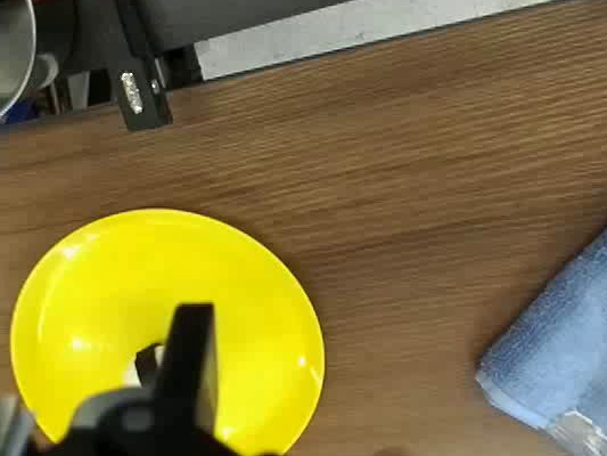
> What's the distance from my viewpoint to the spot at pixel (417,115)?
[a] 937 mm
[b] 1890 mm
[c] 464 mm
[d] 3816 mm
[c] 464 mm
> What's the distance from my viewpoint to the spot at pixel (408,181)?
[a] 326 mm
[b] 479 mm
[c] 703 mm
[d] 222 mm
[b] 479 mm
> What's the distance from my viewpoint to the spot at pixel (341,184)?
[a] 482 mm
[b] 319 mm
[a] 482 mm
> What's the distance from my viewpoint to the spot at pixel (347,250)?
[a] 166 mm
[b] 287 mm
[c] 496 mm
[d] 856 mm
[c] 496 mm
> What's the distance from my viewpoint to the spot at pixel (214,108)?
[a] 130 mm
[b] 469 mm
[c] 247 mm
[b] 469 mm
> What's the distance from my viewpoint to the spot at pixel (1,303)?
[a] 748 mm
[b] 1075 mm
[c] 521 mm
[c] 521 mm
